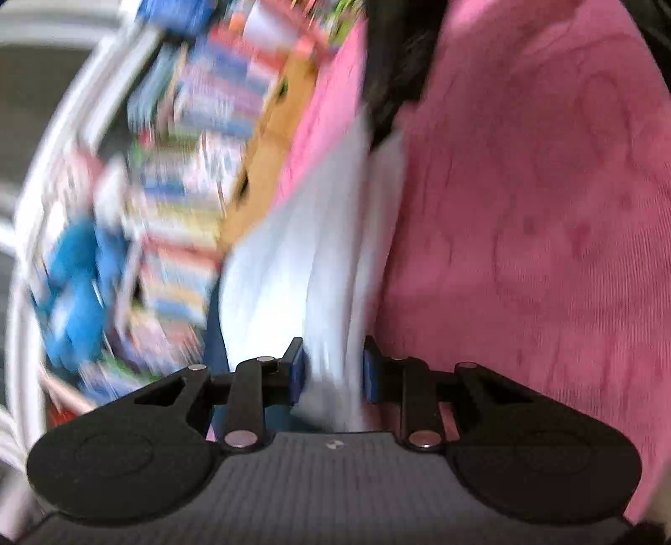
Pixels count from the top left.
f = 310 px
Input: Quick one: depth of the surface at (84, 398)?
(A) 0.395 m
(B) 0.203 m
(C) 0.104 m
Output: (A) 0.395 m
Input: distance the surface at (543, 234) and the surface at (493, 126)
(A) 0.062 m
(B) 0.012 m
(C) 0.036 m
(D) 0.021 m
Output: (A) 0.062 m
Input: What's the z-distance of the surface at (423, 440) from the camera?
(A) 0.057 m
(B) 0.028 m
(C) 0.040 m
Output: (A) 0.057 m
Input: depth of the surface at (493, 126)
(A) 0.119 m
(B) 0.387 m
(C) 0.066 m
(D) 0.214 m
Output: (A) 0.119 m
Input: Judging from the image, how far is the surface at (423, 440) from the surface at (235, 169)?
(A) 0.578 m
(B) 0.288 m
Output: (A) 0.578 m
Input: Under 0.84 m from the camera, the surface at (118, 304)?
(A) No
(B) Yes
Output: (B) Yes
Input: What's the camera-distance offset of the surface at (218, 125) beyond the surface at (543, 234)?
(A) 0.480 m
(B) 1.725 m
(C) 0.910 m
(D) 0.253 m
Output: (A) 0.480 m
